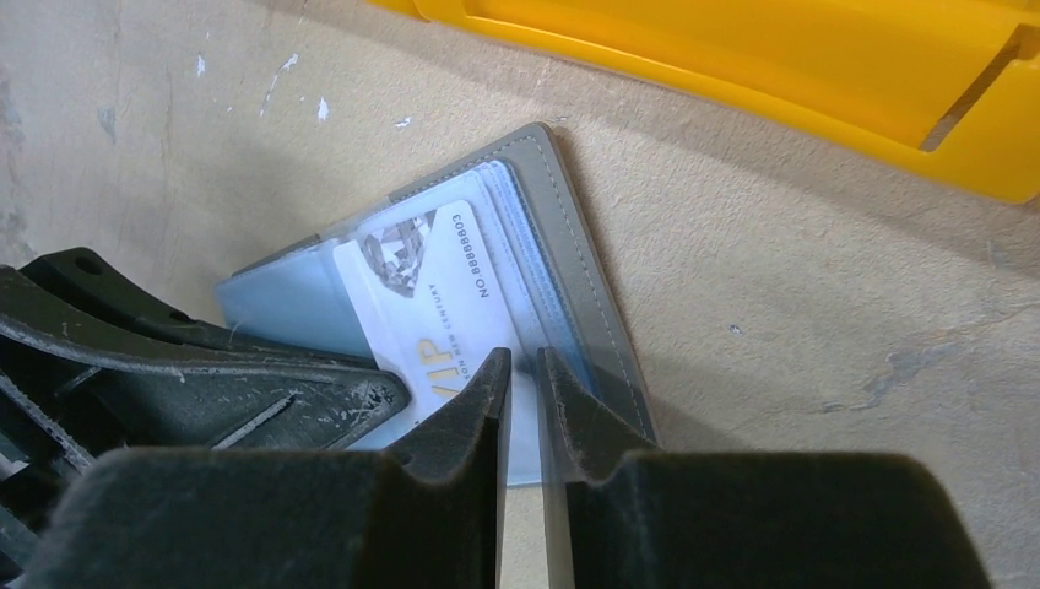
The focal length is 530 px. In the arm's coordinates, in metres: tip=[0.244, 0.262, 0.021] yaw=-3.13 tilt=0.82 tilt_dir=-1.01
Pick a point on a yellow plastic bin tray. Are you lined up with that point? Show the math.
Yellow plastic bin tray: pixel (900, 76)
Going straight down, the gripper lands at: (532, 352)
Offset right in the picture: about 0.078 m
Offset up in the picture: about 0.062 m
Picture right, in the arm's axes = (cos(yaw), sin(yaw)) = (cos(-3.13), sin(-3.13)) = (-1.000, -0.012)
Picture up, in the arm's axes = (-sin(yaw), cos(yaw)) = (0.012, -1.000)
Move = offset right * picture right + offset up * picture up = 0.078 * (-1.000, -0.012) + 0.062 * (0.012, -1.000) = (-0.077, -0.063) m
Target = tip + move = (0.244, 0.262) + (-0.077, -0.063) = (0.167, 0.199) m
Distance to move = sqrt((-0.077)^2 + (-0.063)^2) = 0.099 m
Lined up (within 0.02 m)? 0.099 >= 0.02, so no
